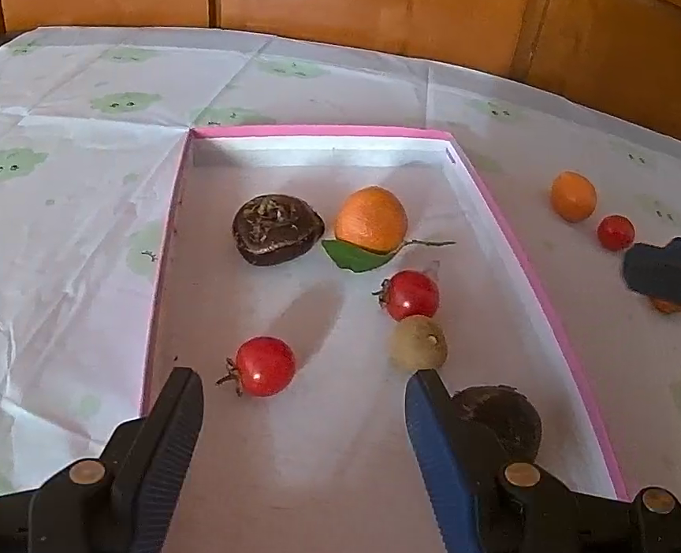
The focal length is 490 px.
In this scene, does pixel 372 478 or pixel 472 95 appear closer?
pixel 372 478

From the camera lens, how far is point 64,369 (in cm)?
20.7

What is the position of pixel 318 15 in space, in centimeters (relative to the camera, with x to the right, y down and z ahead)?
(-2.2, -31.2, 51.9)

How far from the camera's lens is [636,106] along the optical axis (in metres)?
0.52

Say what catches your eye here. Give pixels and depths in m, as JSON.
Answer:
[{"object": "pink-rimmed tray", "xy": [511, 246], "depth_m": 0.264}, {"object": "small green fruit", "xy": [418, 344], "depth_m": 0.217}]

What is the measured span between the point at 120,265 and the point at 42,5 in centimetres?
56.5

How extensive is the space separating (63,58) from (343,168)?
38.4 centimetres

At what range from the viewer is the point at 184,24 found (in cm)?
54.5

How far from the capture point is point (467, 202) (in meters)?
0.32

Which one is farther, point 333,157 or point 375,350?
point 333,157

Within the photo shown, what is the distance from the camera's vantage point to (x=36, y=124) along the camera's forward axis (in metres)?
0.35

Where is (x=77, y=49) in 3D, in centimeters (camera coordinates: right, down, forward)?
(-31.2, -27.1, 47.0)

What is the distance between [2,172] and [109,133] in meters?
0.10

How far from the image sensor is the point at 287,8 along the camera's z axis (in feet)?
1.69

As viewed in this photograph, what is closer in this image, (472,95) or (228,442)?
(228,442)

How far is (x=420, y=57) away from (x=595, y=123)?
0.739 ft

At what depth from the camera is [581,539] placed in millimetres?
67

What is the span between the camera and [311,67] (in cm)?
46.3
